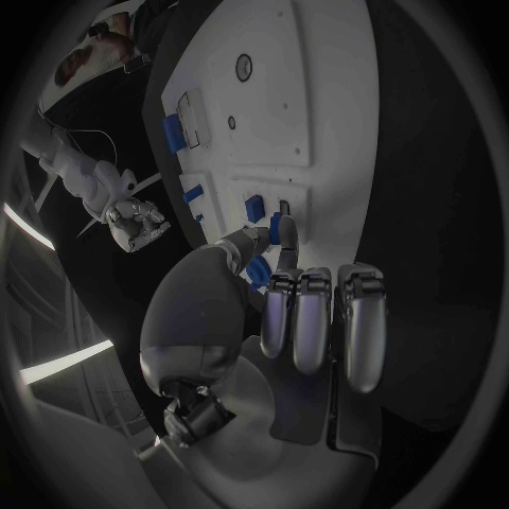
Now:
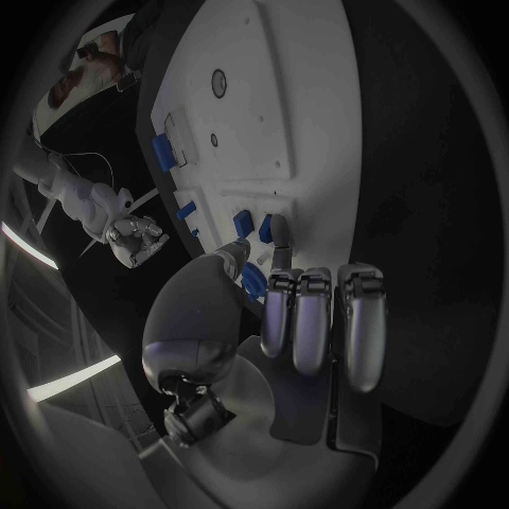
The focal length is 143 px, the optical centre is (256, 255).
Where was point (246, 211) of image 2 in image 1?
[258, 196]
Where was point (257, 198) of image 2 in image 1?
[271, 184]
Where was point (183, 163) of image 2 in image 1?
[195, 144]
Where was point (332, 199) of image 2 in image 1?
[346, 191]
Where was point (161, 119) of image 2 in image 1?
[174, 100]
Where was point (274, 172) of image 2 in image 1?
[292, 158]
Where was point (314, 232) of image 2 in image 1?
[326, 223]
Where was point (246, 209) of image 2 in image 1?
[258, 194]
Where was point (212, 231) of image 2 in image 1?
[218, 217]
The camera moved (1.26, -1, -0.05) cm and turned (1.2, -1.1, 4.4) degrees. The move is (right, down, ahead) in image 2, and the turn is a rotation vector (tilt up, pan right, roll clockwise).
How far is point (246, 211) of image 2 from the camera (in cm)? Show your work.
Match in image 1: (258, 196)
Lens distortion: too large to triangulate
Depth by eye ≈ 15.6 cm
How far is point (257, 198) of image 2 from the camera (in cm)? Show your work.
Match in image 1: (271, 184)
Lens distortion: too large to triangulate
Depth by eye ≈ 13.7 cm
